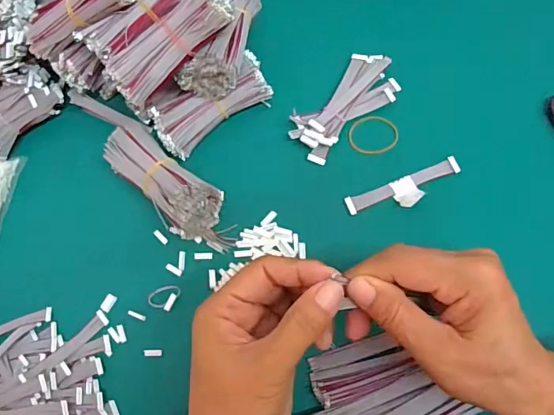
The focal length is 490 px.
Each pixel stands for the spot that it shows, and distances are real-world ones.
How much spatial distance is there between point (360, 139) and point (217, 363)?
0.210 meters

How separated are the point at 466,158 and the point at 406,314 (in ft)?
0.565

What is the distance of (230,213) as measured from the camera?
367 mm

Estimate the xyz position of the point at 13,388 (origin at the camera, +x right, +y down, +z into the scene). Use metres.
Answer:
(-0.212, 0.140, 0.325)

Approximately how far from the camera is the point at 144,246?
1.221ft

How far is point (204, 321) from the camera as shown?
0.812 feet

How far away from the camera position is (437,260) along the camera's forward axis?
21.8cm

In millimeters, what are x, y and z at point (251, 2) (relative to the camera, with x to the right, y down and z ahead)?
(-21, -167, 370)

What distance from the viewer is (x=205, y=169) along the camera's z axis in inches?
15.21

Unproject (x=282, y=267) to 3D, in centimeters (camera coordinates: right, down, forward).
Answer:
(0.3, 3.1, 25.3)

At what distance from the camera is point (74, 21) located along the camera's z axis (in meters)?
0.334

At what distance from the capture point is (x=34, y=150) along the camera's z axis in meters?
0.432

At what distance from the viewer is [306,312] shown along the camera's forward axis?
9.14 inches

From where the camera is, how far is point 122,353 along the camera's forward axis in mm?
344
